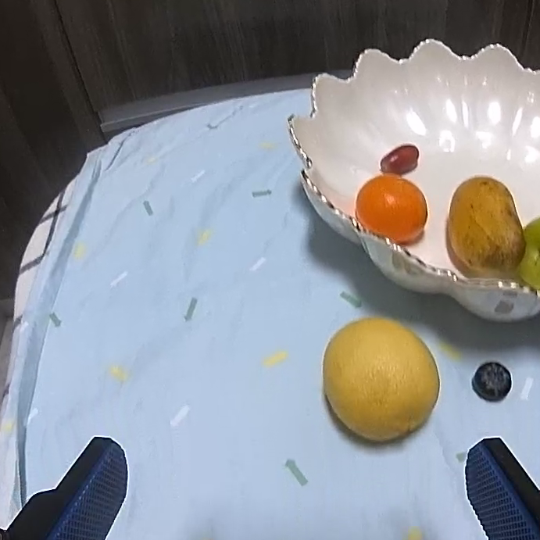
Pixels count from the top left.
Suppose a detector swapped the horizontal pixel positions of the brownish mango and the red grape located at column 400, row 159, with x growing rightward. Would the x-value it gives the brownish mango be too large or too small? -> Too small.
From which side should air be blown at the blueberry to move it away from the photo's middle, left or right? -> Left.
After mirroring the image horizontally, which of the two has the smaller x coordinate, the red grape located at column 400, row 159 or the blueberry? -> The blueberry.
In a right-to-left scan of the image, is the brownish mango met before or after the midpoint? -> Before.
